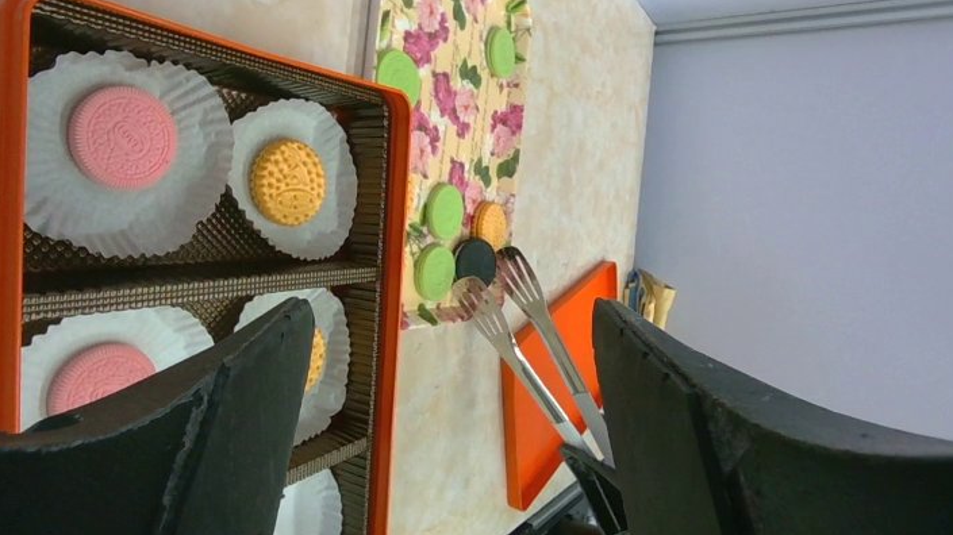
> For the black cookie at (476, 260), what's the left/right correction for the gripper? (Unit: cm)
About 2.2 centimetres to the right.
> How far does the hand need to go straight ahead to be even with the black cookie at (476, 260)? (Unit: cm)
About 22.4 centimetres, forward only.
